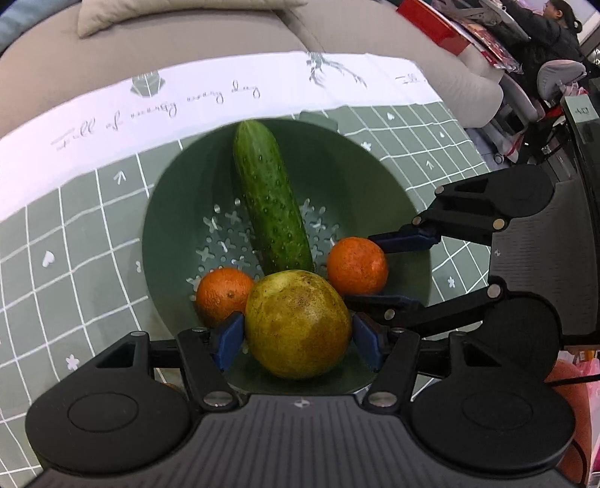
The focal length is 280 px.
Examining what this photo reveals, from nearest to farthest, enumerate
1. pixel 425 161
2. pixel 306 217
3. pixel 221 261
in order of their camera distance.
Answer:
pixel 221 261
pixel 306 217
pixel 425 161

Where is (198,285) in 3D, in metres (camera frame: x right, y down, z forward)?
(-0.074, 0.025, 0.190)

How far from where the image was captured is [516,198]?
0.122 metres

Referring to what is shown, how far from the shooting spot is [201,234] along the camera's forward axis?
0.224 m

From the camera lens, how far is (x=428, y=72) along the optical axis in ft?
1.924

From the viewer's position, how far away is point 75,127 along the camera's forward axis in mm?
227

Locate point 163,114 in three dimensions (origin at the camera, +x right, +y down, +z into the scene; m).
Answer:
(-0.159, -0.157, 0.268)

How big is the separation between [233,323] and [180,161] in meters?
0.113

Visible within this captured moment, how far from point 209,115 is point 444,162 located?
34.4cm

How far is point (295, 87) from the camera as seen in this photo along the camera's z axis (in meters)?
0.344

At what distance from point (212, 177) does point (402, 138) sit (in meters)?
0.292

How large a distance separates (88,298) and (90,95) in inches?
10.91

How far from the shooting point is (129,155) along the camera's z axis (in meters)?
0.237

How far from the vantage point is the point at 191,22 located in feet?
1.122

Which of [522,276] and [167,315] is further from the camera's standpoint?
[167,315]

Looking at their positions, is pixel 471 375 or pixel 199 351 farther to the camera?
pixel 199 351

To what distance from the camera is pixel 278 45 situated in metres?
0.393

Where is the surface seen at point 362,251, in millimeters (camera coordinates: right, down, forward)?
(42, 1, 191)

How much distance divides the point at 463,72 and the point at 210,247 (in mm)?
987

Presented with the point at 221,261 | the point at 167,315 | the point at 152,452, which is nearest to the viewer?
the point at 152,452

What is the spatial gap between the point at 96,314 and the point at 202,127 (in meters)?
0.219

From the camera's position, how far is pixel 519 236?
111 mm

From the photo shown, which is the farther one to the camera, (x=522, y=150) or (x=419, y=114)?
(x=522, y=150)
